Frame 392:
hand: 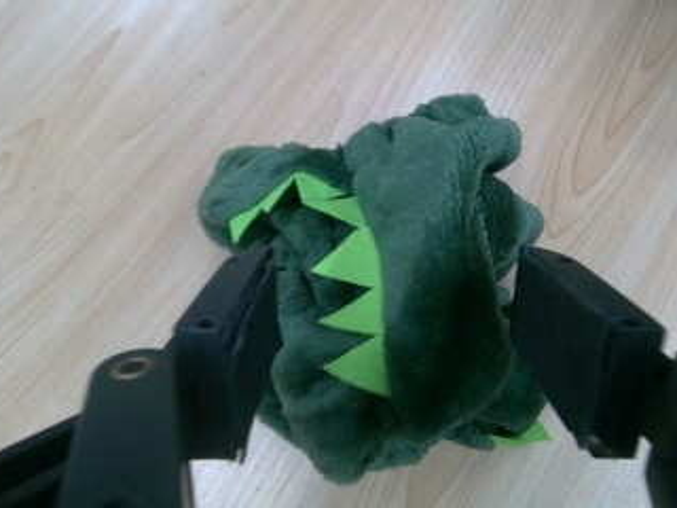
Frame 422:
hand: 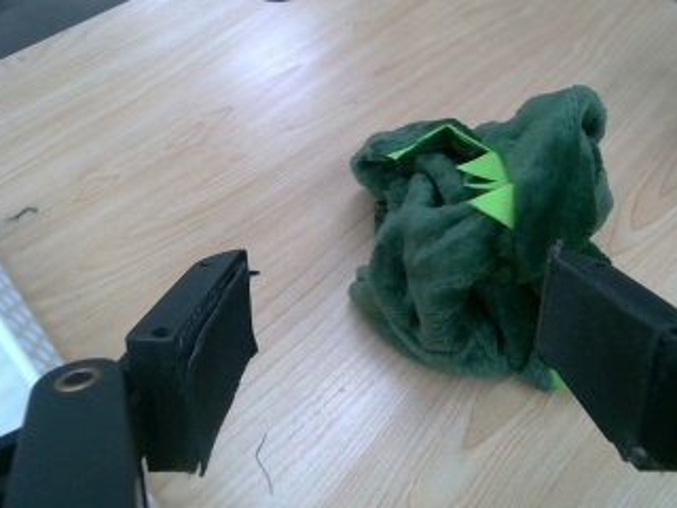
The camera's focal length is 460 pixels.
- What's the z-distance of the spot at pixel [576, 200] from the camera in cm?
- approximately 18.0 cm
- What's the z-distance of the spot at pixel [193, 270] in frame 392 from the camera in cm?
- approximately 23.6 cm
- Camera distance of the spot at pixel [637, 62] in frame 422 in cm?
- approximately 37.4 cm
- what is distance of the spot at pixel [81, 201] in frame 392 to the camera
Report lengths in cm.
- approximately 24.9 cm
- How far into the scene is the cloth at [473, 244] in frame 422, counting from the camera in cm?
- approximately 19.0 cm
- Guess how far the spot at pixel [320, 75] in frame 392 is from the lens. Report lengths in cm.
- approximately 26.1 cm
